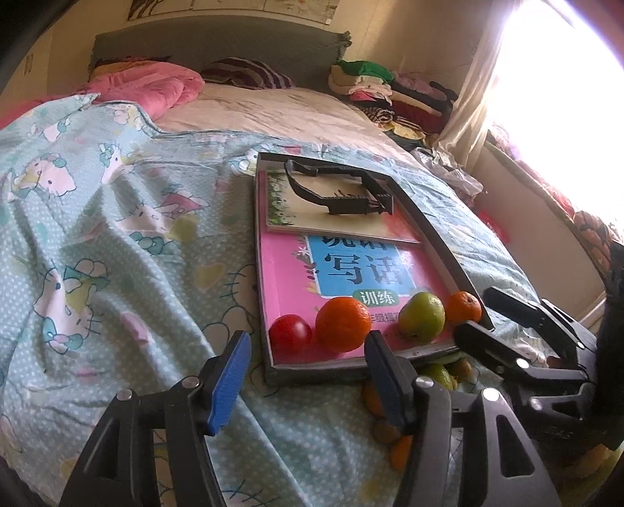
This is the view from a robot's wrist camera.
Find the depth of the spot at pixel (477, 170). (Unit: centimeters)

138.3

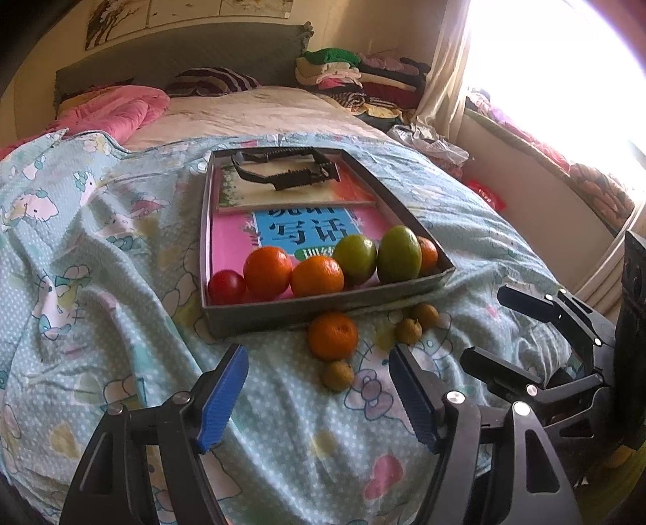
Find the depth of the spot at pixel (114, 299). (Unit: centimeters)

14.9

